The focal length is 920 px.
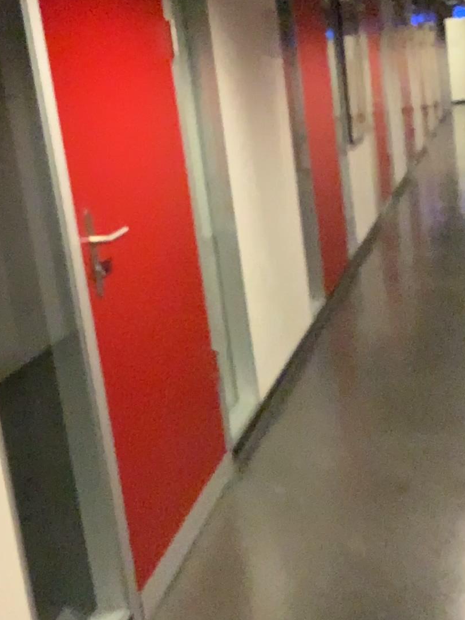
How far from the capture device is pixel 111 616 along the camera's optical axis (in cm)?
251

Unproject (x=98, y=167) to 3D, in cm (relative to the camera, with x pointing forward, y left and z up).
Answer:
(240, 35, 37)

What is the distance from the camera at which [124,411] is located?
248 centimetres

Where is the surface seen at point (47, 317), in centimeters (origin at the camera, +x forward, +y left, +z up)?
(228, 46, -2)

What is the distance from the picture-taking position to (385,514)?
2963 mm

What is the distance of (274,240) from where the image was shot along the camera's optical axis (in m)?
4.28

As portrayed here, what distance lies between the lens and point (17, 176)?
2168 mm

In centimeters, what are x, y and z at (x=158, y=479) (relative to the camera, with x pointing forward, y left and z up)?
(270, 22, -50)

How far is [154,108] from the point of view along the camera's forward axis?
2862 mm

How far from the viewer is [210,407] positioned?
10.6ft

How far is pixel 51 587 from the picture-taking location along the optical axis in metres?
2.70

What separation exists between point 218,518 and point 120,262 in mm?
1029

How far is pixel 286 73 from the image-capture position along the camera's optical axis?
478cm

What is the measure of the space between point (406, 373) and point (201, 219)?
138 cm
